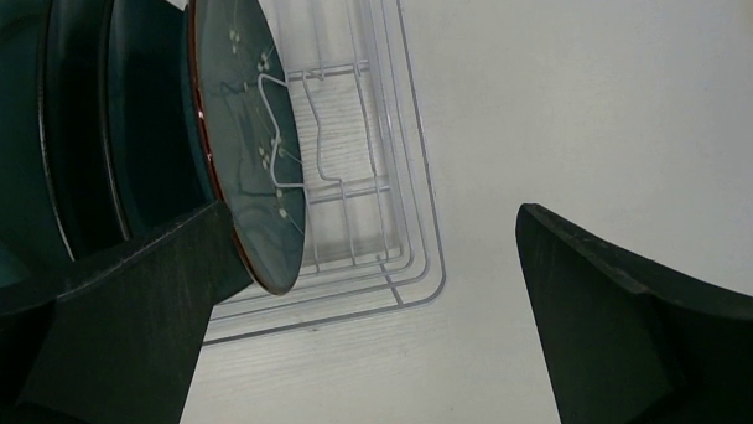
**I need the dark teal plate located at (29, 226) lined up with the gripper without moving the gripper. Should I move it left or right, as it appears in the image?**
Right.

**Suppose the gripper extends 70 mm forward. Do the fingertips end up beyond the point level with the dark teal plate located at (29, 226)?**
Yes.

